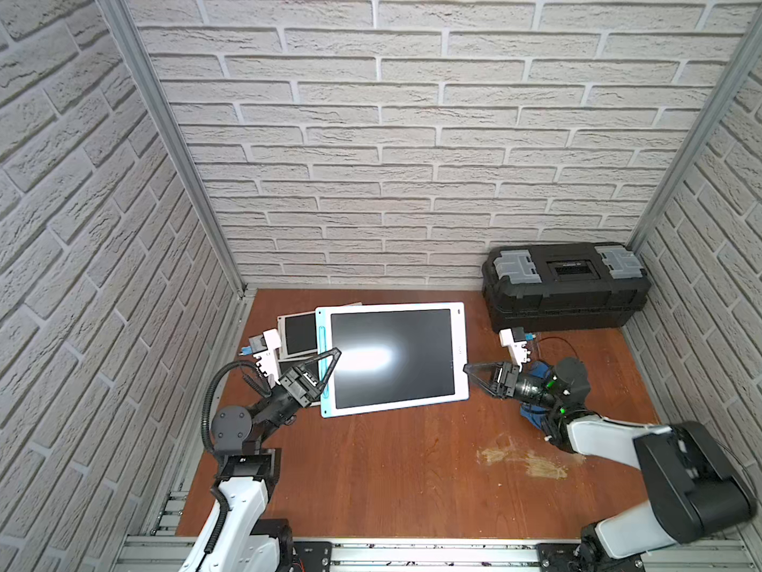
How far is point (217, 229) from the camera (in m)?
1.076
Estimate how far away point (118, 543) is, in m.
0.760
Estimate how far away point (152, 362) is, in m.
0.848
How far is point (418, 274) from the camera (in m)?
1.234
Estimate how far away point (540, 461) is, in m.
0.894
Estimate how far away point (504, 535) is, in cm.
79.5
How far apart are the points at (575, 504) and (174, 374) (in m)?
0.960
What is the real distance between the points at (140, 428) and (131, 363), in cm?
14.3
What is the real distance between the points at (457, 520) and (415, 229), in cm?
75.2
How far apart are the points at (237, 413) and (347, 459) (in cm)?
40.8
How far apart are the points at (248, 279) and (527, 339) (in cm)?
89.8
